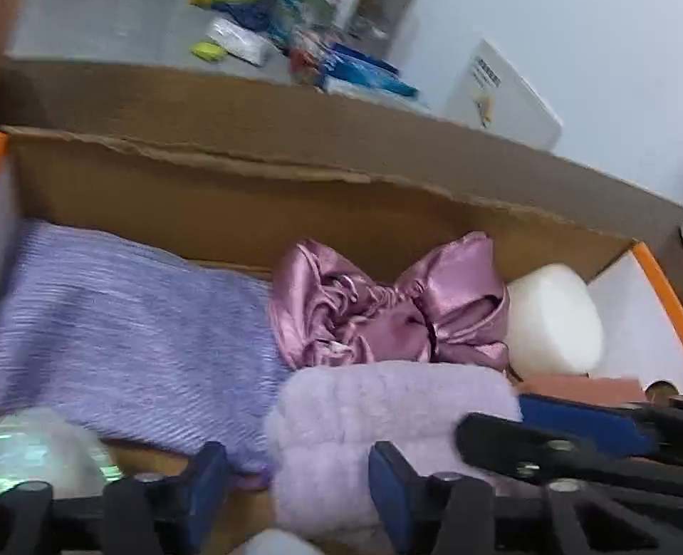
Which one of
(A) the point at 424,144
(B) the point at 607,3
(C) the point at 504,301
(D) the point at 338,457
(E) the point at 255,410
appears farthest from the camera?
(B) the point at 607,3

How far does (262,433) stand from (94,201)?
116 mm

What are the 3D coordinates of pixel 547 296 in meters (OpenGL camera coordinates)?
(0.102, -0.008, -0.251)

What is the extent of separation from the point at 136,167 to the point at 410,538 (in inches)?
6.63

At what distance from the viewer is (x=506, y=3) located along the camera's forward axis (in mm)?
1222

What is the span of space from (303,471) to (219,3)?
2526 mm

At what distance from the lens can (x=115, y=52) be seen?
5.720 ft

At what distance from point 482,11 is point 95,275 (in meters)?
1.45

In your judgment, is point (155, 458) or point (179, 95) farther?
point (179, 95)

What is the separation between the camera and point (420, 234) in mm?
248

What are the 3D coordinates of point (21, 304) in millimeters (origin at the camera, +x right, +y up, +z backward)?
(-102, -7, -148)

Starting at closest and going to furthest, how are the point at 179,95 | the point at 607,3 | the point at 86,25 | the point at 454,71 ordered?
the point at 179,95, the point at 607,3, the point at 454,71, the point at 86,25

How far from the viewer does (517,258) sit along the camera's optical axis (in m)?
0.27

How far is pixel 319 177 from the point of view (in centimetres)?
21.4

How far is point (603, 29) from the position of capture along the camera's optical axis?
92.7cm

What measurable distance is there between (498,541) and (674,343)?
0.22 metres

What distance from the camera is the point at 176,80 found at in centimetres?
34.5

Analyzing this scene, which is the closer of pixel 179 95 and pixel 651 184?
pixel 179 95

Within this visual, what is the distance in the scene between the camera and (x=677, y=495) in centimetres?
10.4

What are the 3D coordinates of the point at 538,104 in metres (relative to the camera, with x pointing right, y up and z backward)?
(0.441, 0.390, -1.092)

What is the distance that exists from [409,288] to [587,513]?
0.15m

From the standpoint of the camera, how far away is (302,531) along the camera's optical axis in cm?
14.9
